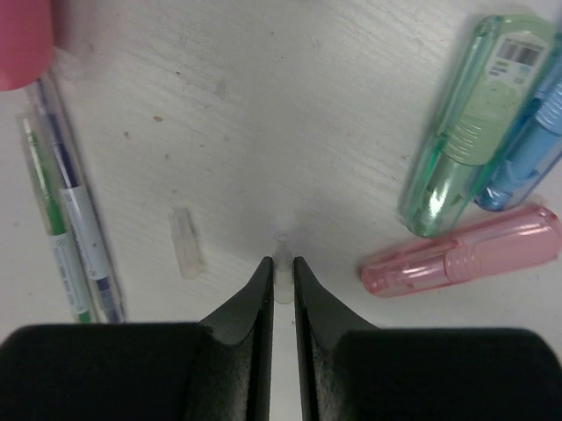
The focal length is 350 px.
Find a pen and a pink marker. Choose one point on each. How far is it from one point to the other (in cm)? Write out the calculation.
Pen: at (41, 92), depth ≈ 13.2 cm
Pink marker: at (522, 239), depth ≈ 14.3 cm
Offset across the image ≈ 20.2 cm
Depth offset = 14.3 - 13.2 = 1.1 cm
Total distance = √(offset across the image² + depth offset²) = √(20.2² + 1.1²) = 20.2 cm
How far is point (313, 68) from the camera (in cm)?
12.6
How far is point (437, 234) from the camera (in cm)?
15.1
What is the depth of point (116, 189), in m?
0.152
